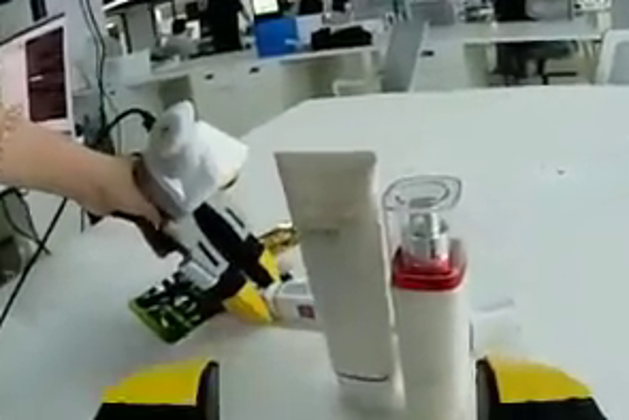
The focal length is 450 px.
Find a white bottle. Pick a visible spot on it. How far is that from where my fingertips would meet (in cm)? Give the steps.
Where the fingertips would meet: pixel (384, 350), depth ≈ 12.8 cm
White bottle: pixel (427, 282), depth ≈ 22.1 cm
Ahead = object depth − fingertip depth = 22.1 − 12.8 = 9.3 cm
Right of the fingertips ≈ 2.9 cm
Down from the fingertips ≈ 0.4 cm
Straight-line distance = √(ahead² + right² + down²) = √(9.3² + 2.9² + 0.4²) = 9.7 cm
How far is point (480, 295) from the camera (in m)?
0.388
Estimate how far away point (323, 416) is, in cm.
28.7
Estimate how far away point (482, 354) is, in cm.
31.8
